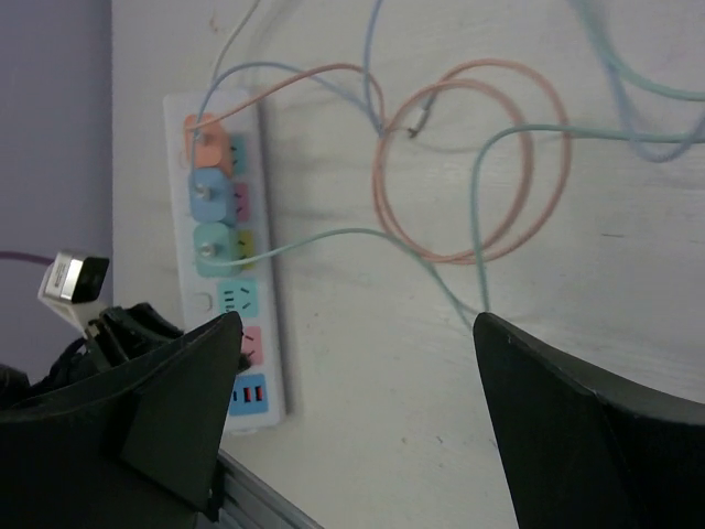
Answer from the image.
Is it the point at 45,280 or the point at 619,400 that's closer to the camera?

The closer one is the point at 619,400.

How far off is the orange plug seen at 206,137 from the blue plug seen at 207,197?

Just about 1.9 inches.

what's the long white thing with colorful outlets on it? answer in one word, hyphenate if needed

power-strip

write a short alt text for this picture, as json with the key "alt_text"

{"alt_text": "a gripper over a white table with a power strip and colorful cables"}

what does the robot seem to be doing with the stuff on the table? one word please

plugging

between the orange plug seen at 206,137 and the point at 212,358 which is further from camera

The farther one is the orange plug seen at 206,137.

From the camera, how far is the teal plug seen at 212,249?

Close to 13.5 inches.

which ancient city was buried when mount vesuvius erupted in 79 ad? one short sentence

pompeii was buried by the eruption.

